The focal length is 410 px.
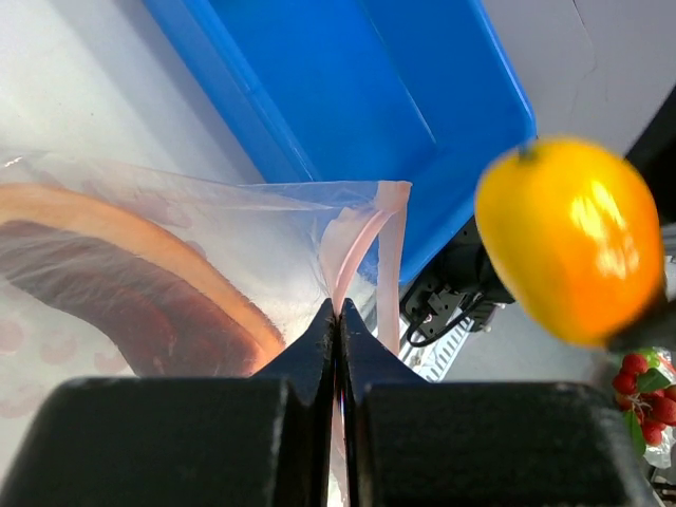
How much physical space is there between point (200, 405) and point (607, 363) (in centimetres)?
90.8

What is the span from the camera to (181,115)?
38.7 cm

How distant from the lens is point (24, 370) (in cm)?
31.1

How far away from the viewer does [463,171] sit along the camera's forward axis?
48.7 centimetres

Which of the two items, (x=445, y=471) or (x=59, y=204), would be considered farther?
(x=59, y=204)

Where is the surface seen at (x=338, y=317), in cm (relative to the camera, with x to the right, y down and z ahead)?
(-0.1, 1.8, 12.5)

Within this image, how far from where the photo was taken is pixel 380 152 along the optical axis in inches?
20.07

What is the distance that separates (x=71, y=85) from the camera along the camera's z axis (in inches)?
13.46

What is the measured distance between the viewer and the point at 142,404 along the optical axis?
3.4 cm

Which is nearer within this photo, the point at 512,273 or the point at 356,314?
the point at 356,314

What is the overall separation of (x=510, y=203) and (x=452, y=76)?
39.5 centimetres

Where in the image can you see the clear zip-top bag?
[201,228]

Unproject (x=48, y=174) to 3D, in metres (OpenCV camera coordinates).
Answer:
(-0.236, -0.066, 0.329)

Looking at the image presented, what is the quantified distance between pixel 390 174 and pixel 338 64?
5.65 inches

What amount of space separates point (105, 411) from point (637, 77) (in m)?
0.702

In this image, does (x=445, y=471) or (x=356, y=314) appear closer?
(x=445, y=471)

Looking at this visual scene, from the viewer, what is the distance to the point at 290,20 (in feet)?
1.506

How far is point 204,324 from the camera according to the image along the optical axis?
0.381m
